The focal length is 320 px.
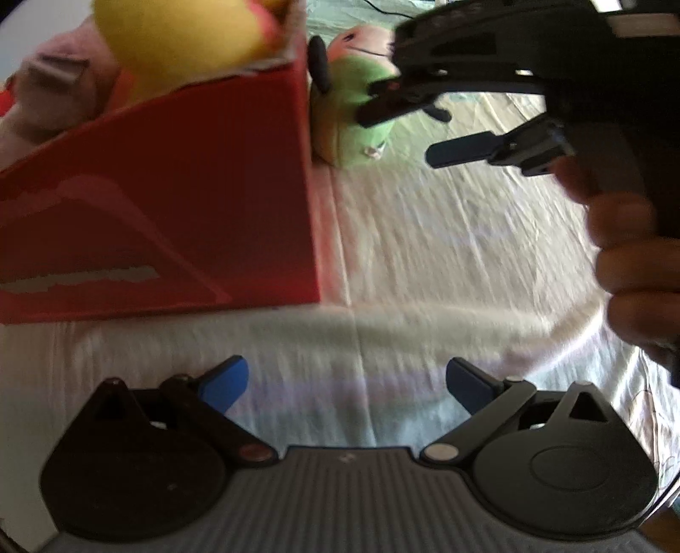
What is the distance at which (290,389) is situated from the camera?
151 mm

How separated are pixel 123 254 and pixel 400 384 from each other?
0.141m

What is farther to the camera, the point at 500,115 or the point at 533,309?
the point at 500,115

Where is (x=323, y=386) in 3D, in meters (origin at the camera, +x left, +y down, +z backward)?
(0.014, 0.051, -0.153)

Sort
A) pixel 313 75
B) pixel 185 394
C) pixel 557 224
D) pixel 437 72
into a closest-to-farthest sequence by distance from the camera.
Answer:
pixel 185 394
pixel 437 72
pixel 313 75
pixel 557 224

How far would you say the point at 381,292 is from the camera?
0.574ft

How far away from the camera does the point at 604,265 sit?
8.4 centimetres

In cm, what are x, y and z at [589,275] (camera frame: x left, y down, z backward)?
(-17.7, -0.6, -18.5)

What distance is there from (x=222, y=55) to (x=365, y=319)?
0.453ft

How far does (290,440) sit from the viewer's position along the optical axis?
0.141 meters

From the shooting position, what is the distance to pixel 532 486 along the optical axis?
4.3 cm

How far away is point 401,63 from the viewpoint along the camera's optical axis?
10.3 cm

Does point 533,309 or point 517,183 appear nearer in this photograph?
point 533,309

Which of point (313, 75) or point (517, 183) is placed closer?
point (313, 75)

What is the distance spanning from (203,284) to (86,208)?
0.067 m

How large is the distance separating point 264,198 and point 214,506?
0.078 meters

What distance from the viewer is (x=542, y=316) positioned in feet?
0.562

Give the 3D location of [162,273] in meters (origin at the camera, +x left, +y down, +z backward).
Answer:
(0.078, -0.004, -0.115)

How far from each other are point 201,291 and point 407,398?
114 mm

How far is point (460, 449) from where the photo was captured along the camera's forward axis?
61mm

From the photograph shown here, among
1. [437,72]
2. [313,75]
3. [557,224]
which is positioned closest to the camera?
[437,72]

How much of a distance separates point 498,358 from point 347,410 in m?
0.088

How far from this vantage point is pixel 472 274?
0.596ft
